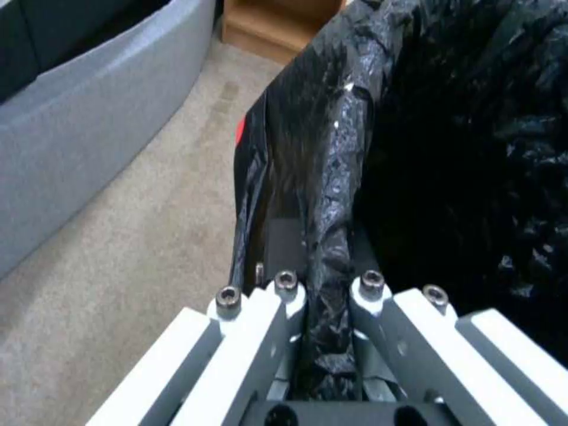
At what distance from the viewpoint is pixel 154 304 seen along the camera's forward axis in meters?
0.475

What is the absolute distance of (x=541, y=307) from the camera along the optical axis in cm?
19.1

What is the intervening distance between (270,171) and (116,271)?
445mm

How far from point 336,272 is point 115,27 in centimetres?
61.4

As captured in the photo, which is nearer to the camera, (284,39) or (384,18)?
(384,18)

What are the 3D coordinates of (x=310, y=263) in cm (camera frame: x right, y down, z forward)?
(0.8, 1.3, 9.7)

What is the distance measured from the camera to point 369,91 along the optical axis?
0.109 metres

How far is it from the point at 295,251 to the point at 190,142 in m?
0.662

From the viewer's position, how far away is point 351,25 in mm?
120

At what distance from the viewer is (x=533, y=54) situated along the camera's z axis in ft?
0.507

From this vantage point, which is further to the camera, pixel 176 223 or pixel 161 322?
pixel 176 223

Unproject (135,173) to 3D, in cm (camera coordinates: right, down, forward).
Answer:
(-32.2, -6.3, 61.5)

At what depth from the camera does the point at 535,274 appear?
0.192m

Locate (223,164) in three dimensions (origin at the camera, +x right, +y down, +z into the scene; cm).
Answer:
(-14.9, -8.6, 69.6)

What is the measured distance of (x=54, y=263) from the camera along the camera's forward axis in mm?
468

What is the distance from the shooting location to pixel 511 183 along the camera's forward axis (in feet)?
0.620

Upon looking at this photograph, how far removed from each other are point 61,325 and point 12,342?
0.054 m

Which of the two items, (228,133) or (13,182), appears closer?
(13,182)

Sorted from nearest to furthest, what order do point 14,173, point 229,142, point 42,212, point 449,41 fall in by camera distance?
point 449,41 < point 14,173 < point 42,212 < point 229,142

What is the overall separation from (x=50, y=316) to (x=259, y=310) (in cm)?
49.5

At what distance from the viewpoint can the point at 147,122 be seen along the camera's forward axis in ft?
2.111

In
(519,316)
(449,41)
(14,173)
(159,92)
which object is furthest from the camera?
(159,92)

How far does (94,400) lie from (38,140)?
287 millimetres
